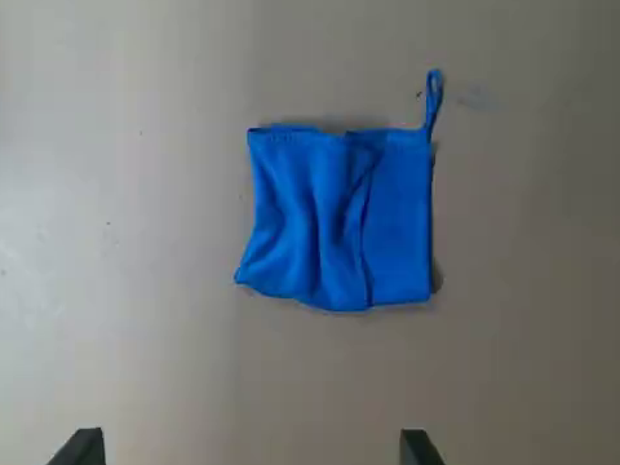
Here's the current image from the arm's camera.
Report the depth value at the spot at [455, 182].
a: 18.0 centimeters
b: 27.4 centimeters
c: 41.6 centimeters
d: 11.9 centimeters
-> c
Does the dishcloth at [339, 215] sit beyond the 23 centimeters mark from the camera?
a: No
b: Yes
-> b
How far is the spot at [311, 22] from me, looking through this camera?
a: 164.2 centimeters
b: 101.9 centimeters
c: 63.2 centimeters
d: 39.2 centimeters
-> d
What is the distance between the camera and the spot at [559, 175]?
a: 28.5 centimeters
b: 41.7 centimeters
-> b
What is the depth value of the spot at [83, 195]?
a: 72.1 centimeters
b: 41.5 centimeters
-> b
